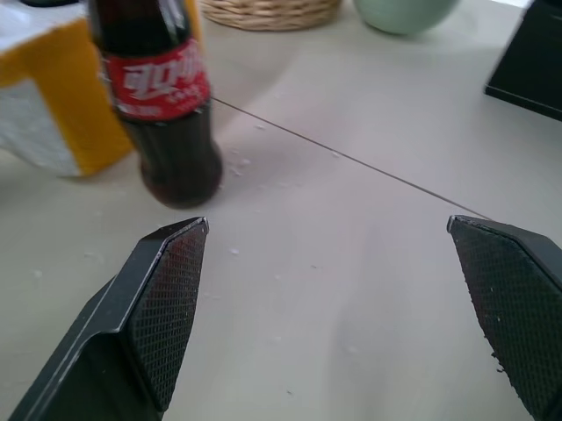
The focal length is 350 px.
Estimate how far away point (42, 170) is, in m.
0.257
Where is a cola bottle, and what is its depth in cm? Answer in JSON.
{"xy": [153, 70], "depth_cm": 16.1}
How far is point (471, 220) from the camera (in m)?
0.092
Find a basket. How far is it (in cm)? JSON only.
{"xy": [250, 15], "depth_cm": 37.2}
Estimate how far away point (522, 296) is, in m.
0.070
